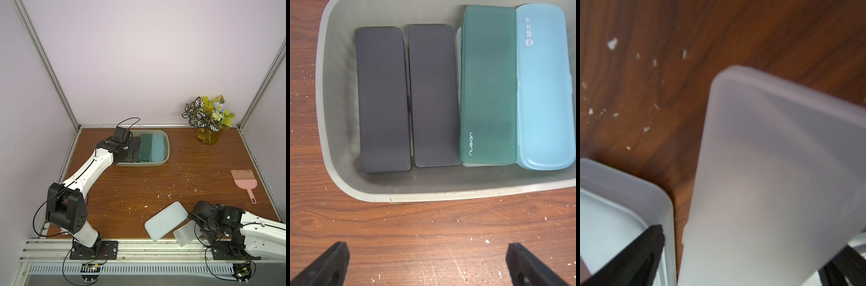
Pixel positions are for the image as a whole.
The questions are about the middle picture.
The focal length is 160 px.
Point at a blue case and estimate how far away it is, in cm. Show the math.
Location: (545, 85)
Edge pixels: (517, 87), (572, 86)
Size in the image = sqrt((572 - 517)**2 + (87 - 86)**2) = 55 px
True size ~ 7.9 cm
Depth = focal length * true size / size in the image = 160 * 7.9 / 55 = 23.0 cm
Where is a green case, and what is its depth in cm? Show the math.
Location: (488, 85)
Edge pixels: (460, 85), (516, 85)
Size in the image = 516 - 460 = 56 px
True size ~ 7.6 cm
Depth = focal length * true size / size in the image = 160 * 7.6 / 56 = 21.7 cm
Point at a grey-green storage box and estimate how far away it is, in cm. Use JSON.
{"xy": [336, 172], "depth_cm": 18.5}
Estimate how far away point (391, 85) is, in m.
0.23
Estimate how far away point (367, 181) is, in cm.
21.9
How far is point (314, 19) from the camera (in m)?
0.27
